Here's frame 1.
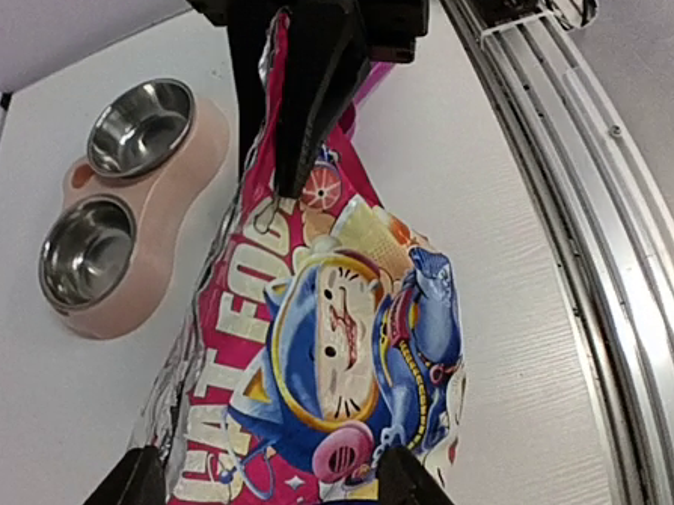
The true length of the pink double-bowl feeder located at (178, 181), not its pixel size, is 298 mm.
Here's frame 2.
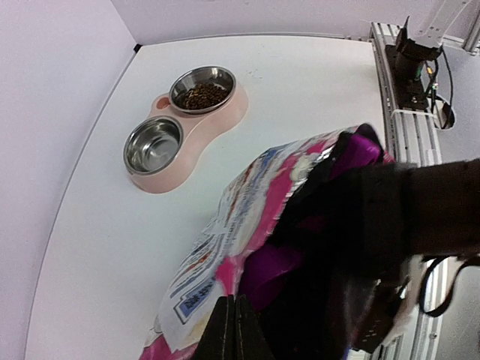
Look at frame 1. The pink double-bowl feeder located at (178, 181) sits 537 mm from the camera.
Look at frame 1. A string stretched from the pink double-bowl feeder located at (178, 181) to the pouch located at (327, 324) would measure 348 mm.
